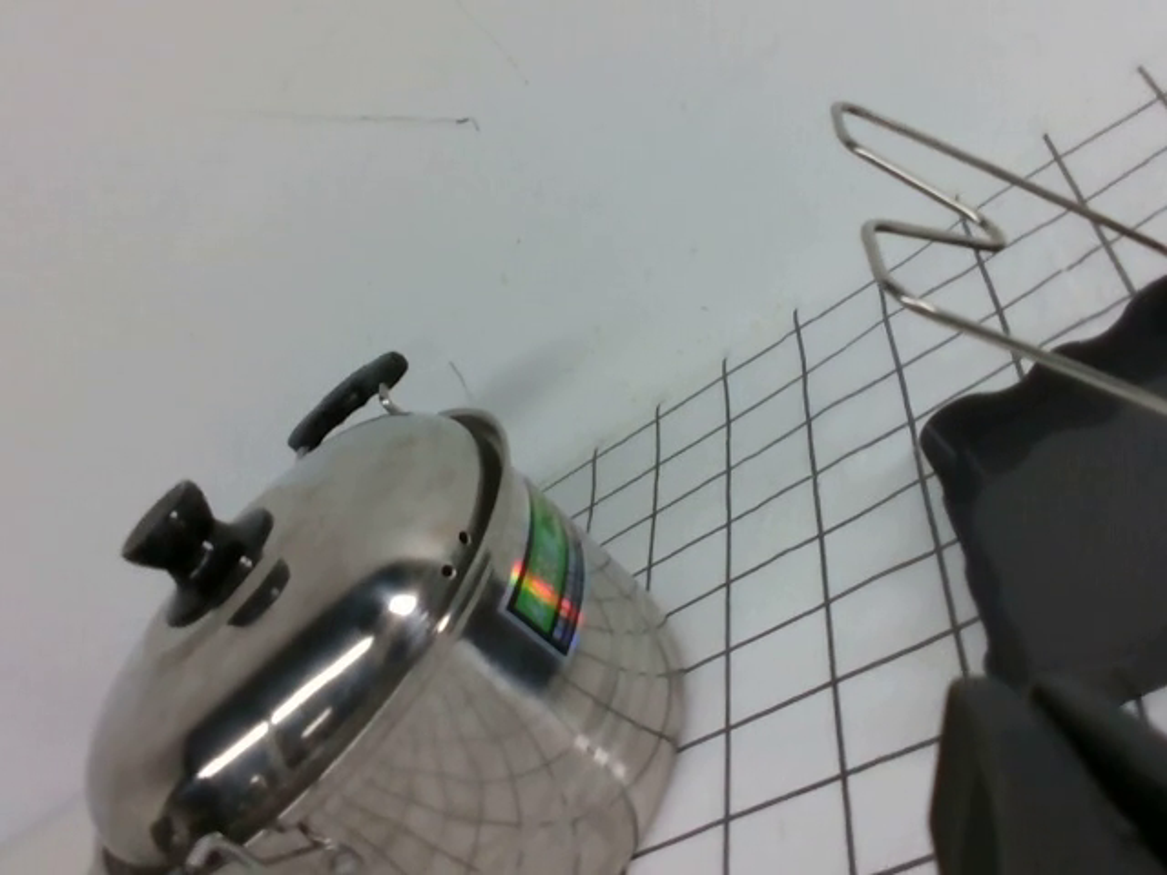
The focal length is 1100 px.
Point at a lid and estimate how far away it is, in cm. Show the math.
Pixel: (330, 604)
Edges: (92, 815), (425, 416)
Size in the image = √((425 − 92)² + (815 − 416)²) = 520 px
Physical size ≈ 18.9 cm
Distance = focal length × physical size ÷ size in the image = 1100 × 18.9 ÷ 520 = 40.0 cm
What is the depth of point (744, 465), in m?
0.55
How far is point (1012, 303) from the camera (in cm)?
48.4
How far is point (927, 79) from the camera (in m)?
0.51
